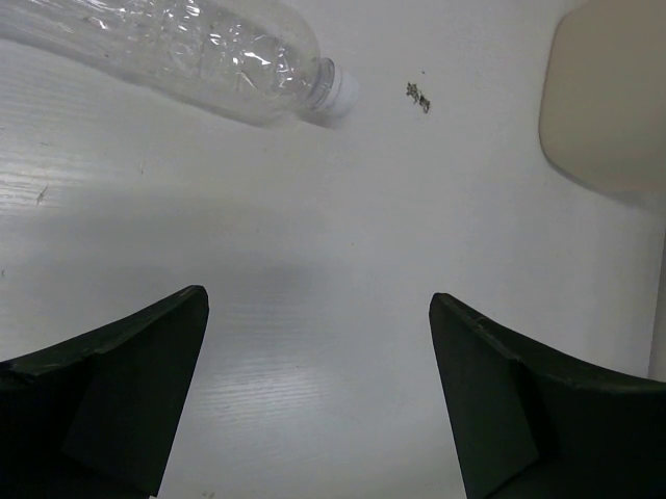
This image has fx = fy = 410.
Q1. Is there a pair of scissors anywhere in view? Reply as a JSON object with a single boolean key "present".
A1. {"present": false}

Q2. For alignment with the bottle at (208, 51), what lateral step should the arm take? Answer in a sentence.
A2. Seen from the wrist camera, the bottle at (208, 51) is offset from the fingertips by 6.2 cm left.

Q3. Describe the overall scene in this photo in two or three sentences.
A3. A camera looks down at a pale, whitish surface with a few scuffs and dark marks, and two black gripper fingers reach in from the bottom corners. A clear plastic bottle with a white cap lies on its side at the upper left. A plain cream or beige object with rounded edges is partly visible at the upper right.

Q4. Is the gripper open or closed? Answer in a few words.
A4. It is open.

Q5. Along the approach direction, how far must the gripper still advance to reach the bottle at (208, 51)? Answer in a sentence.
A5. Along the gripper's pointing direction, the bottle at (208, 51) lies ahead of the fingertips by 14.0 cm.

